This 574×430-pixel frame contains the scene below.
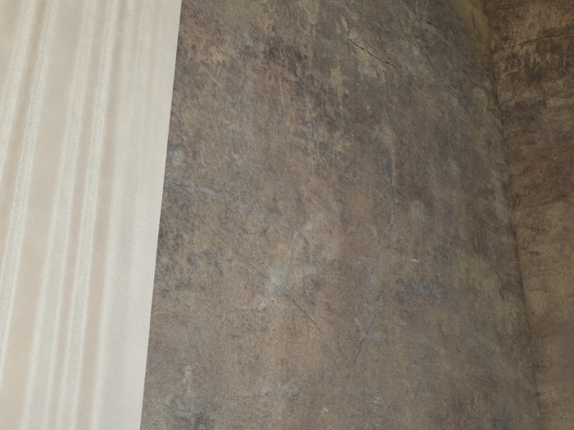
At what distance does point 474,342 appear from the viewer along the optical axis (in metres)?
6.13

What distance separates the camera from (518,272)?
277 inches

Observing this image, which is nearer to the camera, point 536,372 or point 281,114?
point 281,114

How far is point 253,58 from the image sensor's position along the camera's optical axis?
5.92 m

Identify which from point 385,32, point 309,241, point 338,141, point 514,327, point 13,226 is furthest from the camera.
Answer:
point 385,32

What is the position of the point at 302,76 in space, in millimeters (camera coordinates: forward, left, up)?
(6206, -124, 1127)

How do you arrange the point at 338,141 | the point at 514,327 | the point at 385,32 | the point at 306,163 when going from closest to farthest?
1. the point at 306,163
2. the point at 338,141
3. the point at 514,327
4. the point at 385,32

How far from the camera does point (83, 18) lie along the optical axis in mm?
4755

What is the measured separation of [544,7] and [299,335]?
18.4 ft

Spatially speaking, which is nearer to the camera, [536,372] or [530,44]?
[536,372]

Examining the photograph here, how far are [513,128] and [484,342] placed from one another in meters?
2.75

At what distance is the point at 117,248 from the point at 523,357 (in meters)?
4.08

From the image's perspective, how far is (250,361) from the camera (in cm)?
459

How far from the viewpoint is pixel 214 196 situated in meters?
5.02

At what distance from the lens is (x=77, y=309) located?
150 inches

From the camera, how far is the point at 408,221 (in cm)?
628

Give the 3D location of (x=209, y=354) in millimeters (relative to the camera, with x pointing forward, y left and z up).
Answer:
(4416, 484, -871)

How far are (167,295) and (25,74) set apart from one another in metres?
1.52

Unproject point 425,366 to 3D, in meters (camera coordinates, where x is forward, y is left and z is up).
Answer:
(5.61, -1.10, -1.20)

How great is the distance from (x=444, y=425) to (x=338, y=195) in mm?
2015

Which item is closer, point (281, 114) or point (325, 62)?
point (281, 114)

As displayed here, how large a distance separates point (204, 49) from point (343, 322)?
2.29 metres

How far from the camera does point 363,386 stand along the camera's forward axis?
16.7ft
